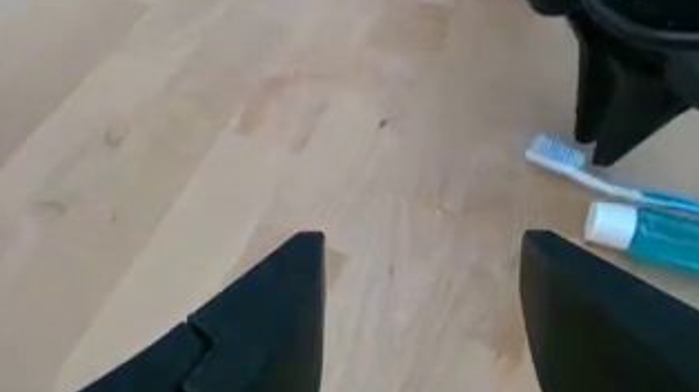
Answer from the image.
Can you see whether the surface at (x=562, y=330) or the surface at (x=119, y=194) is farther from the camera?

surface at (x=119, y=194)

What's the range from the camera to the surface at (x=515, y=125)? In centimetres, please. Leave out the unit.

42.9

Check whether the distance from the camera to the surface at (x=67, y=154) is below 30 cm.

no

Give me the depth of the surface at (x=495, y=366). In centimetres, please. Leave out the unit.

33.5

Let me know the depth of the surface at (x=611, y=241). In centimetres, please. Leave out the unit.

37.5

